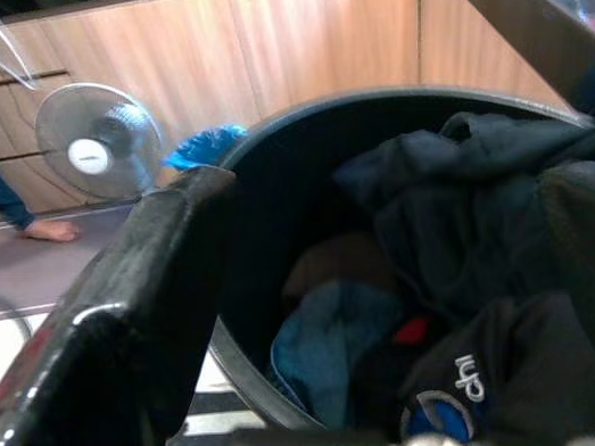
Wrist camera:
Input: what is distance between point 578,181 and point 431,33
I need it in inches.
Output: 39.2 in
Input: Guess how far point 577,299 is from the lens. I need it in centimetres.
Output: 8.8 cm
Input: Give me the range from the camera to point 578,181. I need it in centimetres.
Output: 8.5 cm
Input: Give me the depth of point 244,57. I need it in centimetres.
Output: 112.2 cm
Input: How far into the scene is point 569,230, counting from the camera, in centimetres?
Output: 8.9 cm
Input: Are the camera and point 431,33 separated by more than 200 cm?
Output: no
